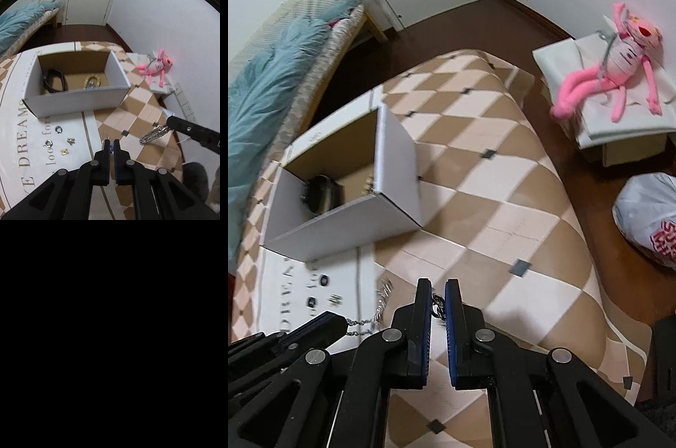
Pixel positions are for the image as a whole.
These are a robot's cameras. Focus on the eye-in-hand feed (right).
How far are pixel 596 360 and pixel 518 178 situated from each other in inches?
6.40

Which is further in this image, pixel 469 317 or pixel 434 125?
pixel 434 125

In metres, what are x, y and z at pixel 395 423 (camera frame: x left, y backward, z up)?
(0.046, -0.162, -0.176)

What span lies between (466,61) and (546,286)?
33.8cm

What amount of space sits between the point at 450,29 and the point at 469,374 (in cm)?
188.5

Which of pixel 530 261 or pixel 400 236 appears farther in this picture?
pixel 400 236

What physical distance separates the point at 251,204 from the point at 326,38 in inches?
38.35

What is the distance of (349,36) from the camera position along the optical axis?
3.344ft

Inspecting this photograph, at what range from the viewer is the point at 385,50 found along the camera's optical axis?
1.546 m

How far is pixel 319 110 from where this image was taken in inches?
57.08

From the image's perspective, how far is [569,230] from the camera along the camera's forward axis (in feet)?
0.584

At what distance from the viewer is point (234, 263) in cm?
36.0

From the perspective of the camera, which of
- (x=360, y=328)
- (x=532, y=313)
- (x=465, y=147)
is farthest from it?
(x=465, y=147)

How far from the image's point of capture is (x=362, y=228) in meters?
0.215

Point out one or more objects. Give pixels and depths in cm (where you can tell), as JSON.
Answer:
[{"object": "pink plush toy", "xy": [620, 66], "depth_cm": 43.1}, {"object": "checkered brown cloth", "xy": [479, 199], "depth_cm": 22.1}, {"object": "teal blanket", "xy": [237, 123], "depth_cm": 44.7}, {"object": "thin crystal chain", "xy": [381, 302]}, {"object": "white plastic bag", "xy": [668, 223]}]

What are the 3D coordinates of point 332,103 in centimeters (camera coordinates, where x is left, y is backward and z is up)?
(80.7, -141.5, 82.8)

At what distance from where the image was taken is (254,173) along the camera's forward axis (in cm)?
46.3

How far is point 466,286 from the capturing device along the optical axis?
7.65 inches
